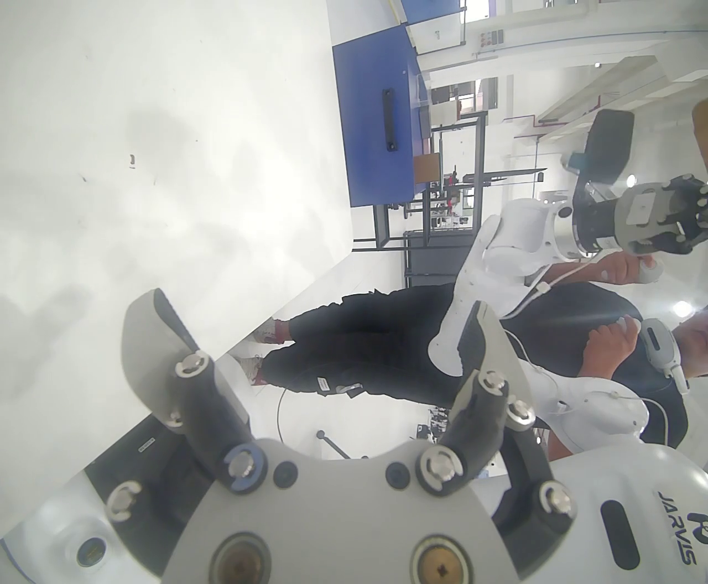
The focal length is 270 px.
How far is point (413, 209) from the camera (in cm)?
423.6
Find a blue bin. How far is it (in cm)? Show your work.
Position in the image: (375, 138)
Edges: (375, 32), (395, 202)
Size in the image = sqrt((395 - 375)**2 + (202 - 32)**2) = 171 px
Real size ~ 40.4 cm
Depth = focal length * real size / size in the image = 270 * 40.4 / 171 = 63.8 cm
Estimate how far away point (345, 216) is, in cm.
65.8
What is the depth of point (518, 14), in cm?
391.2
